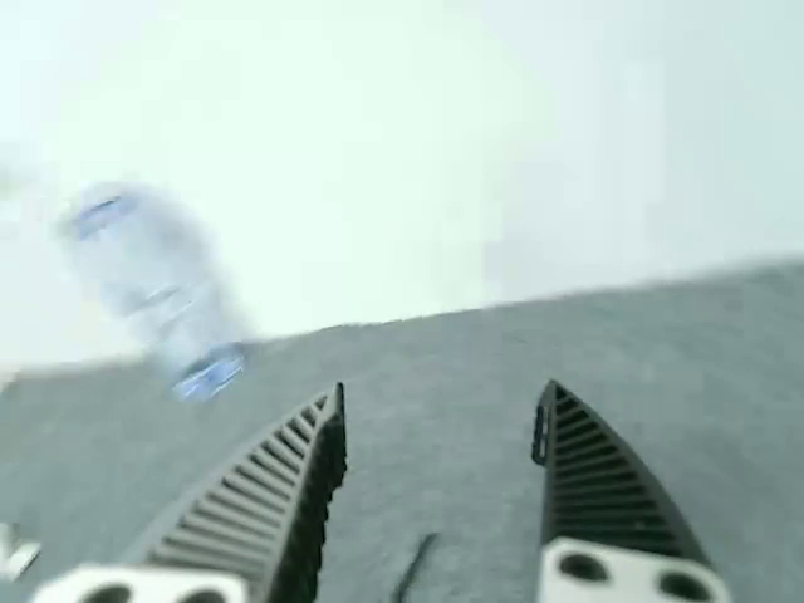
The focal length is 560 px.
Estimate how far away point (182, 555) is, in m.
0.079
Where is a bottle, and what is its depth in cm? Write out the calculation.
Pixel: (151, 283)
Opposite edges: (86, 192), (238, 371)
Apparent size = sqrt((238 - 86)^2 + (371 - 192)^2) = 235 px
Actual size ≈ 21.3 cm
Depth = focal length * actual size / apparent size = 560 * 21.3 / 235 = 50.8 cm
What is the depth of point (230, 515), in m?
0.086
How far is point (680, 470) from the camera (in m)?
0.431
